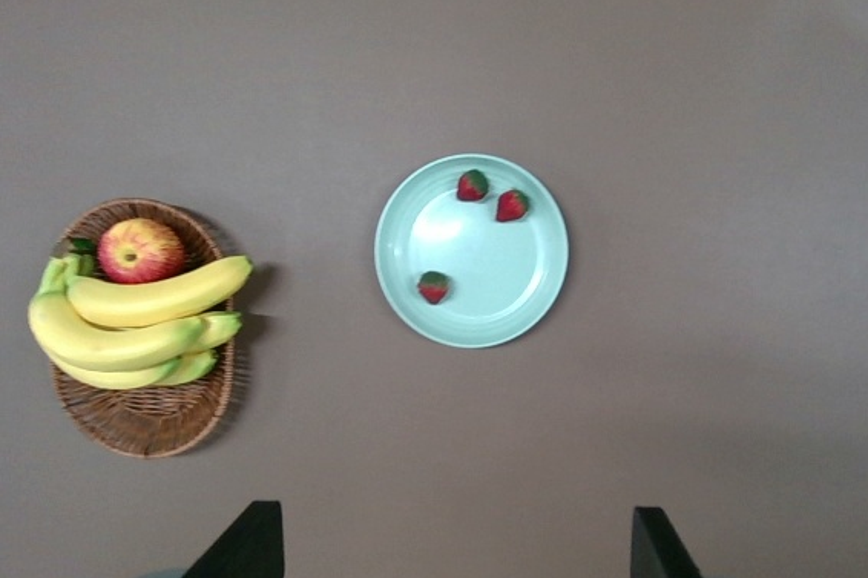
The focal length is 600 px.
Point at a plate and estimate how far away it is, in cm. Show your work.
Location: (529, 301)
Opposite edges: (403, 182), (541, 320)
Size in the image = √((541 − 403)² + (320 − 182)²) = 195 px
Real size ≈ 20.0 cm
Distance = focal length × real size / size in the image = 600 × 20.0 / 195 = 61.5 cm
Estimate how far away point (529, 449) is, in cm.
65.0
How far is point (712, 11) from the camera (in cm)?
60.1
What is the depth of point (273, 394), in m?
0.659
